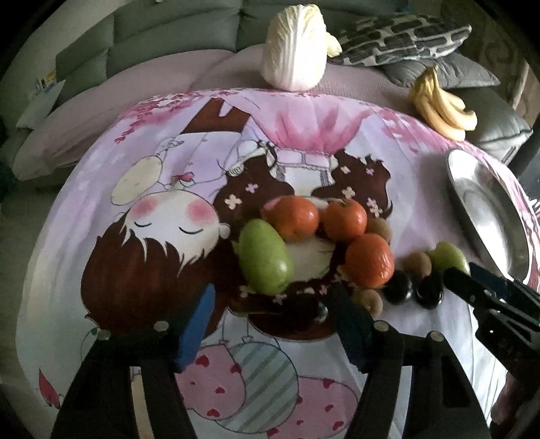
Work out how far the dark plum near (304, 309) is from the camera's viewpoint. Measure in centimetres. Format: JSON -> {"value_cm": 13.0}
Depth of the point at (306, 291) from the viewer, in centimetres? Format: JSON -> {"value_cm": 15.3}
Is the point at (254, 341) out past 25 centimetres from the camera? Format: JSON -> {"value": false}
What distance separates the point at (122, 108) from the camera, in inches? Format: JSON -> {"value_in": 15.0}
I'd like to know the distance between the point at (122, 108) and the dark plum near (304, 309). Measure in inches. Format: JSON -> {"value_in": 24.7}
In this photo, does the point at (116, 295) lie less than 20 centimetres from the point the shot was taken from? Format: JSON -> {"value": true}
